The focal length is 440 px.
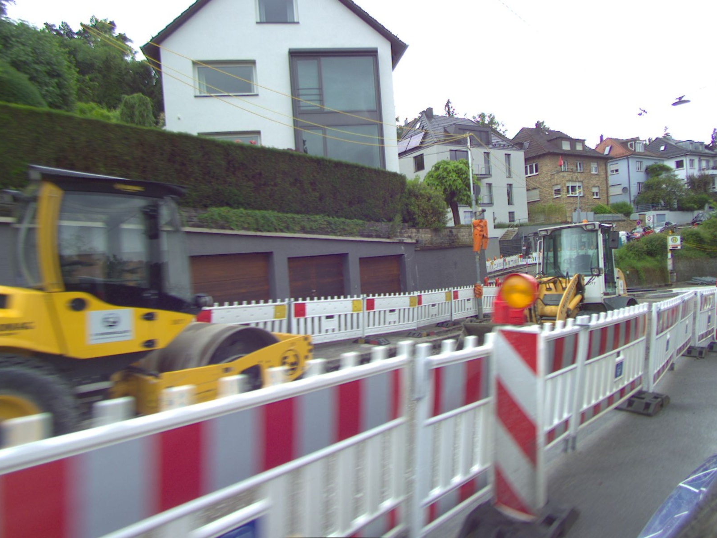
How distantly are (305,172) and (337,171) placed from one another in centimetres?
123

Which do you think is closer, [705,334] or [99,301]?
[99,301]

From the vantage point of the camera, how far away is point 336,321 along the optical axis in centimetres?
1007

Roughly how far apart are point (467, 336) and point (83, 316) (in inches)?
266

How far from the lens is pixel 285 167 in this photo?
37.6 ft

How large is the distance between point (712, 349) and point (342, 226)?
8.58m

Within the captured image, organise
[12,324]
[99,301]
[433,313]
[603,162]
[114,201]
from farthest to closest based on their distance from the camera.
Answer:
[603,162] > [433,313] > [114,201] > [99,301] > [12,324]

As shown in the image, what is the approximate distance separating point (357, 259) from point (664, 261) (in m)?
32.2

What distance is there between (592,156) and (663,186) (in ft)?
36.9

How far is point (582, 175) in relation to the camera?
5350 centimetres

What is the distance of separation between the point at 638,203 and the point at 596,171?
404 inches

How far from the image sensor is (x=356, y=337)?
11144mm

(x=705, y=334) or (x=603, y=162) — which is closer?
(x=705, y=334)

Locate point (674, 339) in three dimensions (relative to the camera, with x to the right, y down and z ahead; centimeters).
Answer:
(431, 93, 632)

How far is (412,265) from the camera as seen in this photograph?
1471 centimetres

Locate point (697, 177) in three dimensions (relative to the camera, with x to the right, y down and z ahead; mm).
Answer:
(49819, -12901, 67806)

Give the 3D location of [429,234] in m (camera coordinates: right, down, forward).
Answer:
(2.52, -1.18, 15.99)

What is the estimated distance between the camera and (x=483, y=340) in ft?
29.4

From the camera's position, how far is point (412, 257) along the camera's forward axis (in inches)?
581

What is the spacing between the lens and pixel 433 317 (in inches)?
516

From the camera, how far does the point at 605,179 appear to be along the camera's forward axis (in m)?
58.7

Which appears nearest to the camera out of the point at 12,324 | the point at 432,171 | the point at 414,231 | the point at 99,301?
the point at 12,324

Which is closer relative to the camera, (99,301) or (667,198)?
(99,301)
